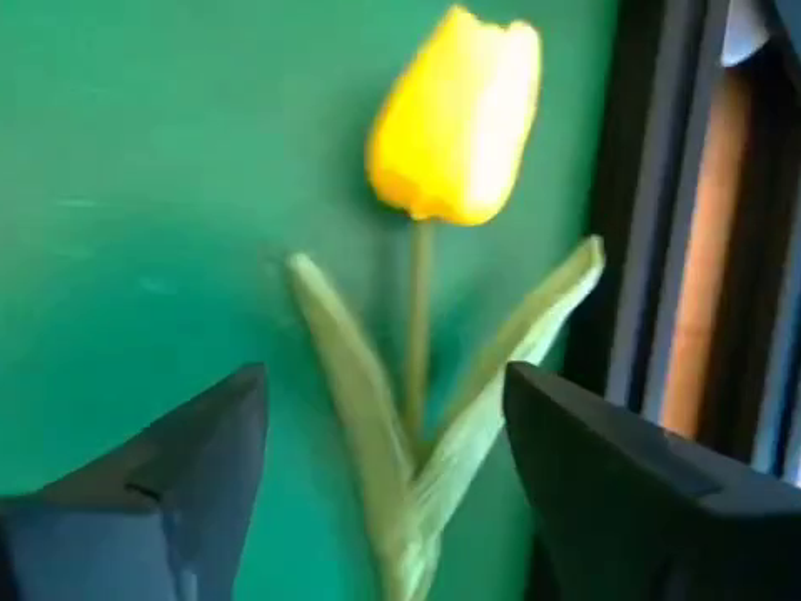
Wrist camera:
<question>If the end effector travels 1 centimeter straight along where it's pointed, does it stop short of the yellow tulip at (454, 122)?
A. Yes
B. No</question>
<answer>A</answer>
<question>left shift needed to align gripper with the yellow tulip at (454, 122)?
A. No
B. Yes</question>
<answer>A</answer>
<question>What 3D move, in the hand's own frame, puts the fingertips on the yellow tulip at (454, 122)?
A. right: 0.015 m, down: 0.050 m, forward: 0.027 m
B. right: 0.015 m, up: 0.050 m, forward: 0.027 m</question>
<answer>B</answer>
